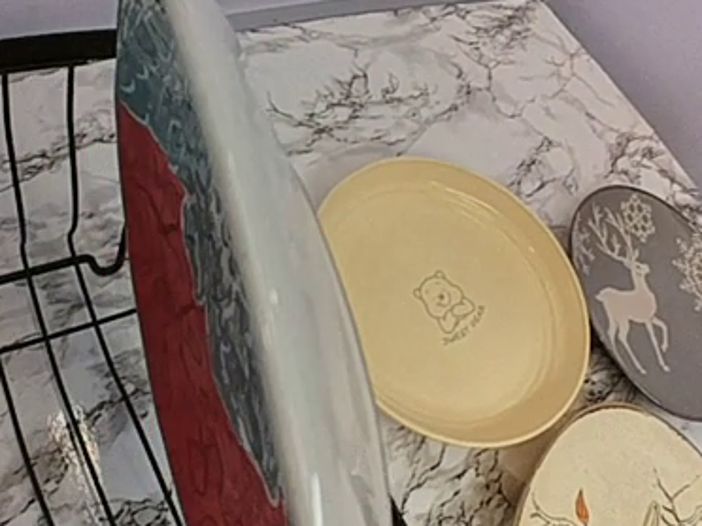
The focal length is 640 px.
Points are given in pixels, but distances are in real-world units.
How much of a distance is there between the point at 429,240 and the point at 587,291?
12.8cm

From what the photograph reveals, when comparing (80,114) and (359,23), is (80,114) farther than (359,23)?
No

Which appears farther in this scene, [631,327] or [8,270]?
[631,327]

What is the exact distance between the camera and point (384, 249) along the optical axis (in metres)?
0.406

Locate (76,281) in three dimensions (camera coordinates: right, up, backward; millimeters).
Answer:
(-150, -11, -326)

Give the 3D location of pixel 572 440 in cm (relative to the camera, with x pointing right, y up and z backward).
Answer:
(13.6, -11.0, -36.7)

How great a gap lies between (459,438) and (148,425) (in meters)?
0.164

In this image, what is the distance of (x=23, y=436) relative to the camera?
0.277m

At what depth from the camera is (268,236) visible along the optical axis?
2.71 inches

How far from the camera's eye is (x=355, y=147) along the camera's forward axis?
0.450m

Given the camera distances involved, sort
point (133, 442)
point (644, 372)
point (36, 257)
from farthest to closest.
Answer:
point (644, 372) → point (36, 257) → point (133, 442)

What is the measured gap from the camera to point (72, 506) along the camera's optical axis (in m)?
0.271

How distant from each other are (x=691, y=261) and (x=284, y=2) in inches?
16.87

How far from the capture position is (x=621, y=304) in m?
0.462

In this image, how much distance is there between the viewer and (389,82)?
501 mm

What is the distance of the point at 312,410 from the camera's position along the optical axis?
0.221 feet

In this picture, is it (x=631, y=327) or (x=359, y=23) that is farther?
(x=359, y=23)

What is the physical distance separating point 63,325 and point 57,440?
6.2 centimetres

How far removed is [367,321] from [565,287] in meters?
0.151

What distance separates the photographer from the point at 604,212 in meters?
0.498

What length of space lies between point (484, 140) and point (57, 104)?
32.8 centimetres

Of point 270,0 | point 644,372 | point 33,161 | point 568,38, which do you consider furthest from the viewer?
point 568,38

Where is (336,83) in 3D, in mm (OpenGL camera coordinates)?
(-11, 138, -478)
